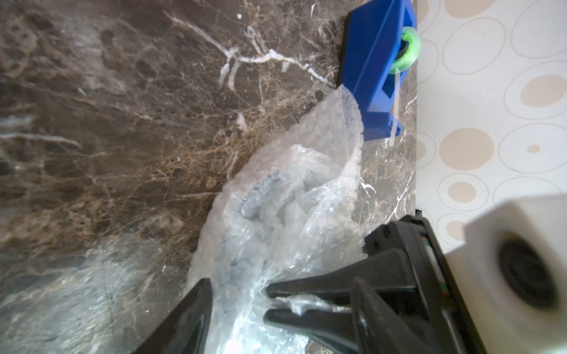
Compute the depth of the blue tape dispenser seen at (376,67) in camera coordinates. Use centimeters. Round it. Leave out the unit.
22

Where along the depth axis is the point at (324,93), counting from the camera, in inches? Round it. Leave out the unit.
9

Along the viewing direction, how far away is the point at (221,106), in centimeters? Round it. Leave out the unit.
15

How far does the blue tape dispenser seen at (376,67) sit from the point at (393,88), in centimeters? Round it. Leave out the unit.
4

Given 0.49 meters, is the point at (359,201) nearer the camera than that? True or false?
True.

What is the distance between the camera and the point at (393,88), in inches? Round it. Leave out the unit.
9

